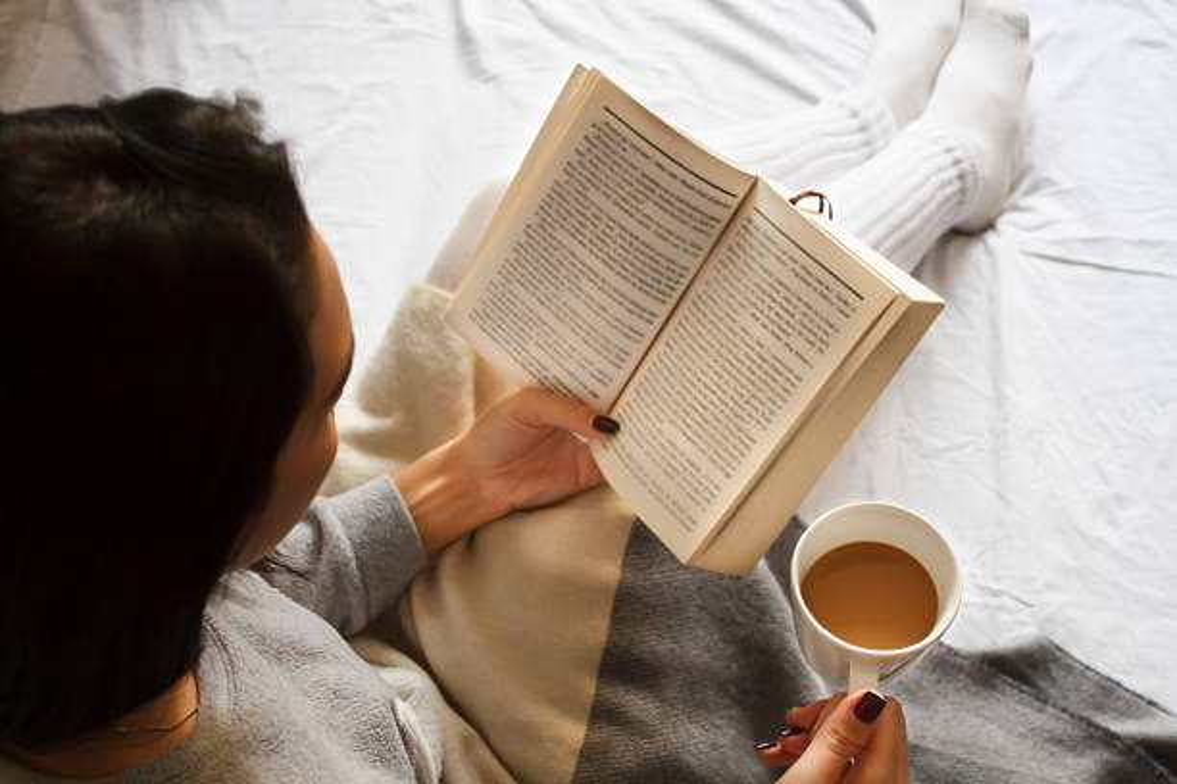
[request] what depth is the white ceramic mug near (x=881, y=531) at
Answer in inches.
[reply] It's roughly 28.4 in from the lens.
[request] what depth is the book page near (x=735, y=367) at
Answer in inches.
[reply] It's roughly 27.4 in from the lens.
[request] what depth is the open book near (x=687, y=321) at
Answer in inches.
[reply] It's roughly 28.4 in from the lens.
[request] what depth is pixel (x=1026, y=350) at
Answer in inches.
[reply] It's roughly 36.3 in from the lens.
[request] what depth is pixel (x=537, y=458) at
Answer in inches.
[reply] It's roughly 32.4 in from the lens.
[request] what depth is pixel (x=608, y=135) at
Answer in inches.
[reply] It's roughly 28.3 in from the lens.
